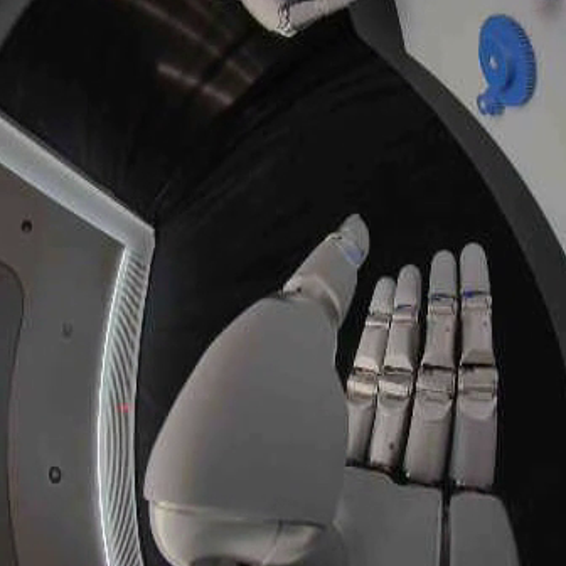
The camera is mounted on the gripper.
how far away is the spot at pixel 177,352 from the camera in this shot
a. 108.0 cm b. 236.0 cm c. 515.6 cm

a.

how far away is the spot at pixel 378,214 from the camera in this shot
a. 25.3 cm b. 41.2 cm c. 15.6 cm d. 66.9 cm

d.

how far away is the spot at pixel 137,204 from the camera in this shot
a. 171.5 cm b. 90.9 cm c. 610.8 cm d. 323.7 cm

a.

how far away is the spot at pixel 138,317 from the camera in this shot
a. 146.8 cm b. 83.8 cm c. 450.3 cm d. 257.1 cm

a.

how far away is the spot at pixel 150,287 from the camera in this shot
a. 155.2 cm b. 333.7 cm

a.

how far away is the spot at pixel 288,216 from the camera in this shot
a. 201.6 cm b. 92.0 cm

b.

